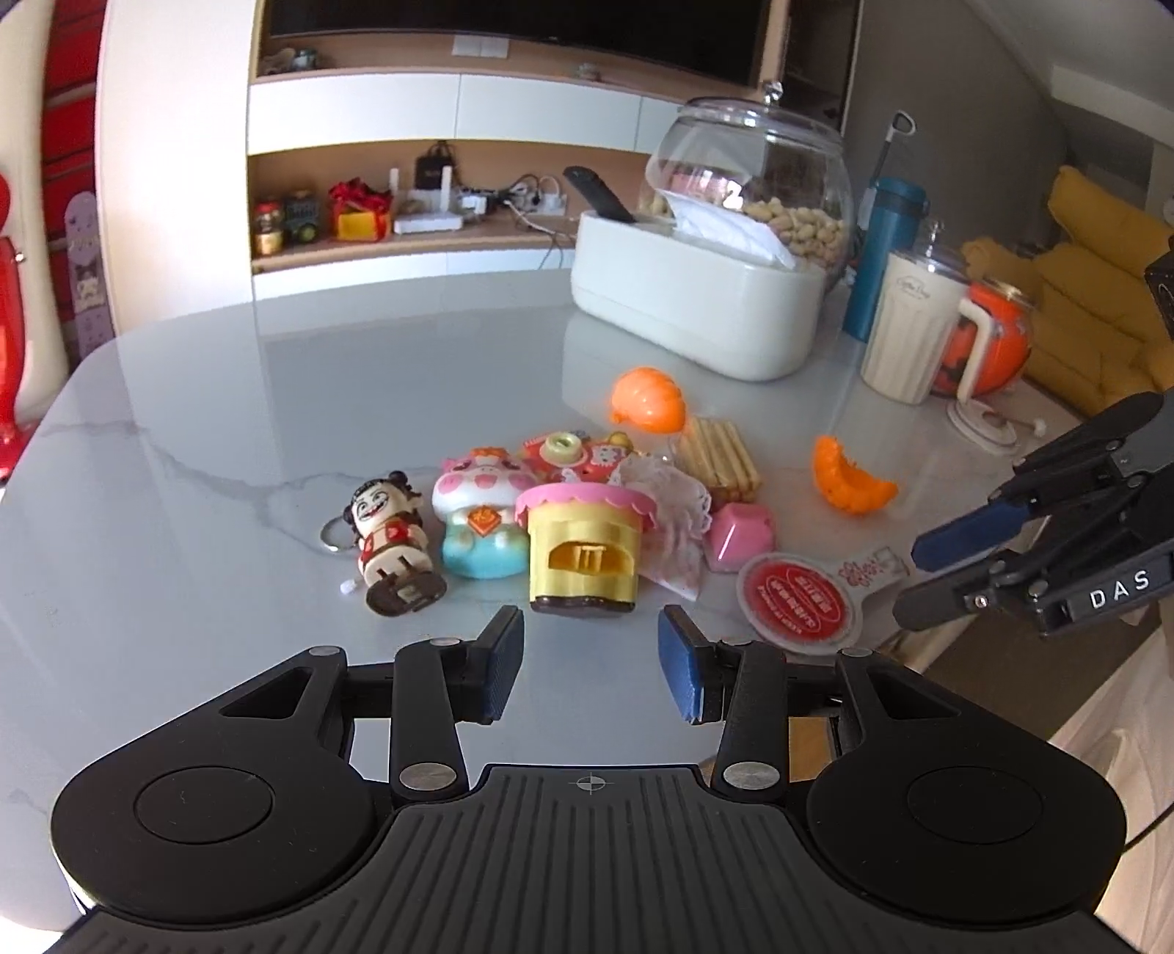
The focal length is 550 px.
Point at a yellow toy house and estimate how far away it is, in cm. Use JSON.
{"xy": [584, 551], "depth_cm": 20.3}
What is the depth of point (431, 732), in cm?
7.0
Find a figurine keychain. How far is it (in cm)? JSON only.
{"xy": [389, 536], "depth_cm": 20.5}
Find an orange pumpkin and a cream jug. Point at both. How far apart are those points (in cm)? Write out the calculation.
Orange pumpkin: pixel (650, 401), depth ≈ 34.3 cm
Cream jug: pixel (914, 323), depth ≈ 41.9 cm
Difference in the image plane ≈ 26.9 cm
Depth difference = 41.9 − 34.3 = 7.6 cm
Distance = √(difference in the image plane² + depth difference²) = √(26.9² + 7.6²) = 28.0 cm
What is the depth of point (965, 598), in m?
0.162
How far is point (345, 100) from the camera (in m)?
1.026
